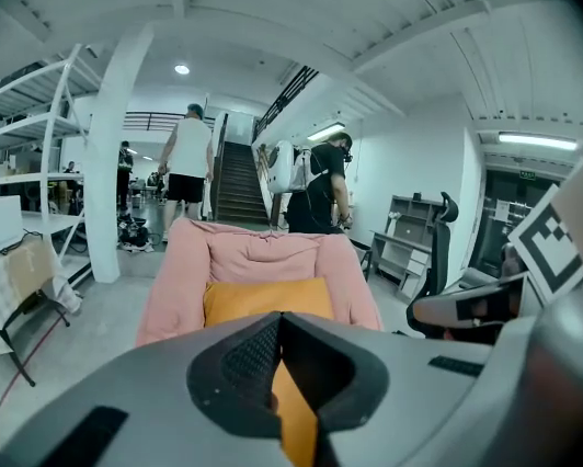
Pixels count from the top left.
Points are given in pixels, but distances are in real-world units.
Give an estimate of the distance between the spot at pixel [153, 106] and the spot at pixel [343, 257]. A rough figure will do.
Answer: My estimate is 7.3 meters.
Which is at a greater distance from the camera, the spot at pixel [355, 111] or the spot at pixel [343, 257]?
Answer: Looks like the spot at pixel [355, 111].
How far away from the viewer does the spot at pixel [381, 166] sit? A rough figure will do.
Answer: Roughly 2.5 meters from the viewpoint.
